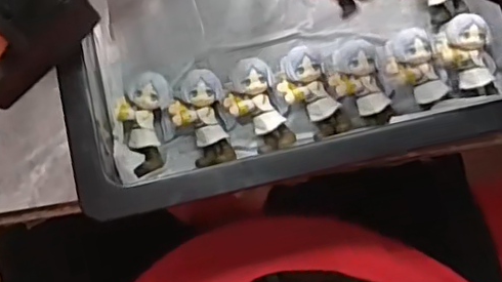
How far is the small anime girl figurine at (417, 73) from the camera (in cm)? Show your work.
Endpoints: (398, 32), (429, 108)
True span: about 5.8 cm
Apparent span = sqrt((429 - 398)^2 + (108 - 32)^2) = 82 px
Focal length: about 590 px
Distance = focal length * true span / apparent span = 590 * 5.8 / 82 = 41.7 cm
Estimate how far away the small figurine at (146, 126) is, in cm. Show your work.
Endpoints: (141, 73), (143, 178)
True span: about 7.2 cm
Apparent span = sqrt((143 - 141)^2 + (178 - 73)^2) = 105 px
Distance = focal length * true span / apparent span = 590 * 7.2 / 105 = 40.5 cm
